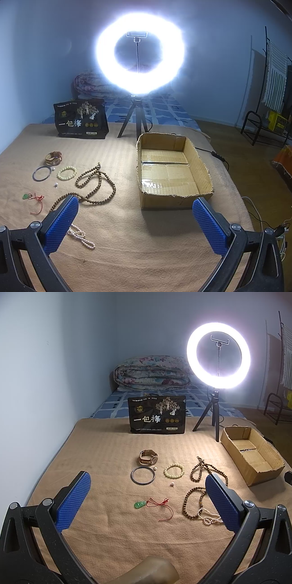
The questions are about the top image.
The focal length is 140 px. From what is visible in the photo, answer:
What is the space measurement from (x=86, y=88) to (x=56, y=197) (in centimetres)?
109.8

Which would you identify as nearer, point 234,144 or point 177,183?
point 177,183

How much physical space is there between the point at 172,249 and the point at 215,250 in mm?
207

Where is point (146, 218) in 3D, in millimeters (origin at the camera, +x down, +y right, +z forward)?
(158, 4, 272)

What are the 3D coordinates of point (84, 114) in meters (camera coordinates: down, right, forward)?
(-0.134, -0.248, 0.514)

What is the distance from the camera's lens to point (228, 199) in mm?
327

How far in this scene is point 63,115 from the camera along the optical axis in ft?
1.664

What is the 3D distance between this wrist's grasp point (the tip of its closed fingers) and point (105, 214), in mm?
194

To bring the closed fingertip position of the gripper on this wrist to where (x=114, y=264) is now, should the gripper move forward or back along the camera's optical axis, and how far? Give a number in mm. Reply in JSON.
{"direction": "forward", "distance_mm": 52}

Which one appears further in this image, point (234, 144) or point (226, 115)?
point (226, 115)

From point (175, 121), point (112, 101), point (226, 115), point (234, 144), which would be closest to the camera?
point (175, 121)

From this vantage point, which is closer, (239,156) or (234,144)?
(239,156)

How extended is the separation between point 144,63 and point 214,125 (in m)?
1.663

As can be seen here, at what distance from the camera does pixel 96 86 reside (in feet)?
3.643

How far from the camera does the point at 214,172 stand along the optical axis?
1.397ft

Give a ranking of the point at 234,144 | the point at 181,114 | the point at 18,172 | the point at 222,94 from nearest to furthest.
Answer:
1. the point at 18,172
2. the point at 181,114
3. the point at 234,144
4. the point at 222,94

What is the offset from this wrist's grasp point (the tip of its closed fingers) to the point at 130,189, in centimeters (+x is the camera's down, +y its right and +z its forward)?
(6.6, -2.9, 21.2)

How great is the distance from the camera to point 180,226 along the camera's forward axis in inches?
10.24

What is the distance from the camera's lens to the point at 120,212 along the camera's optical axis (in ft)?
0.919

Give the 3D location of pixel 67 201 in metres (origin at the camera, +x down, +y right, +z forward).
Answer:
(0.041, -0.058, 0.085)

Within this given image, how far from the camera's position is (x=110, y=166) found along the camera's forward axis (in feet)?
1.334

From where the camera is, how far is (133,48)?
37.6cm

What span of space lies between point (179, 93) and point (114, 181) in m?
1.623

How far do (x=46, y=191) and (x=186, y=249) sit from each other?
37.2 cm

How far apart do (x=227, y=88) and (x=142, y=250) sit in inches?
81.51

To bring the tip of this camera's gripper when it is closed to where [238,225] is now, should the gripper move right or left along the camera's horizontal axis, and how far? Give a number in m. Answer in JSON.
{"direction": "right", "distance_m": 0.070}

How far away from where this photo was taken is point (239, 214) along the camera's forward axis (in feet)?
0.930
